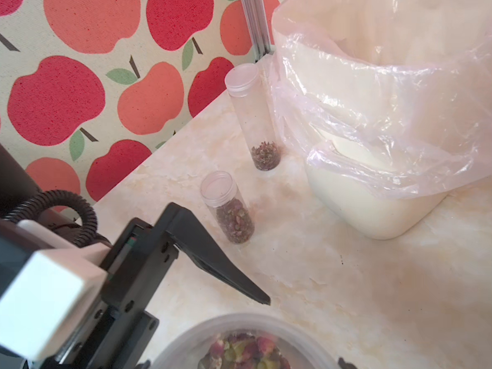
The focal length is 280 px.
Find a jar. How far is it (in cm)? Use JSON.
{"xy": [243, 79], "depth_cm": 42.3}
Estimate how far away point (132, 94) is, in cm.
66.0
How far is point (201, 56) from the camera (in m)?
0.727
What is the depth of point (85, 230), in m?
0.168
